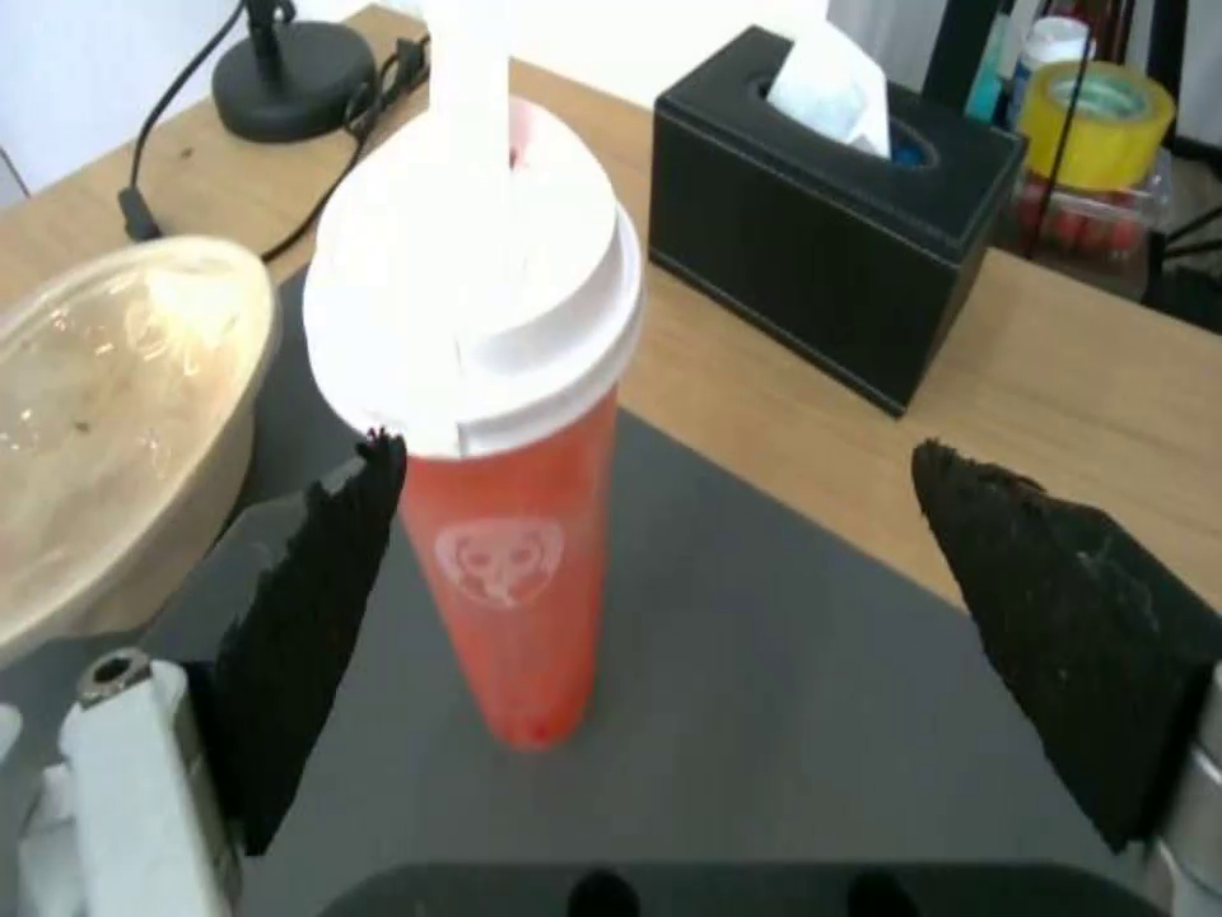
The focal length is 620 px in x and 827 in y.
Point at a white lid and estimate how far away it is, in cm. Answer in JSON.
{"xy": [465, 371], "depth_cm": 13.5}
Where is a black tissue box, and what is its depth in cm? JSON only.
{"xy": [847, 250], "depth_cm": 35.8}
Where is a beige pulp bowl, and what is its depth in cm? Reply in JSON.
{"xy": [134, 361], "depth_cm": 33.9}
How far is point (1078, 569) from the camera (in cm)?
8.4
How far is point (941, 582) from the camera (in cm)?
32.7
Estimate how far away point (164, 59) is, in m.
0.815
